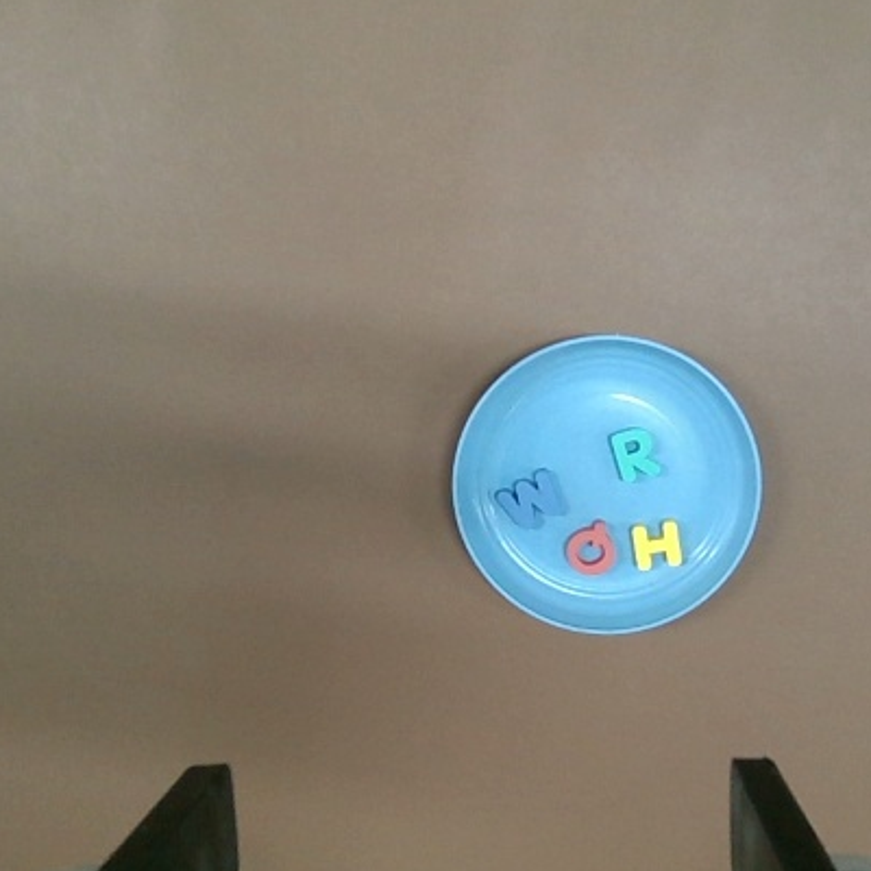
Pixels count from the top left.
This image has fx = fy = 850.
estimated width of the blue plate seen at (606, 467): 7.8in
